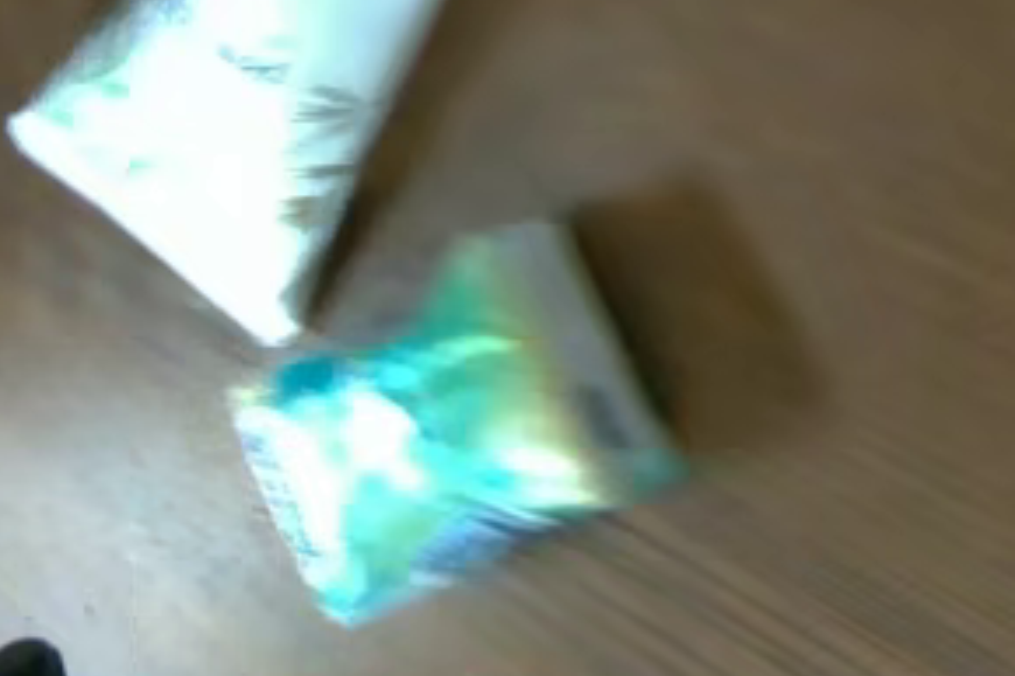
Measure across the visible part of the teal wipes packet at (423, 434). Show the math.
Actual size: about 7.4 cm
Edge pixels: (270, 511), (614, 339)
Size in the image = sqrt((614 - 270)^2 + (511 - 339)^2) = 385 px
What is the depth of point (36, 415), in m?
0.312
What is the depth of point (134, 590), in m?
0.300
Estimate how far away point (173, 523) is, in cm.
28.9
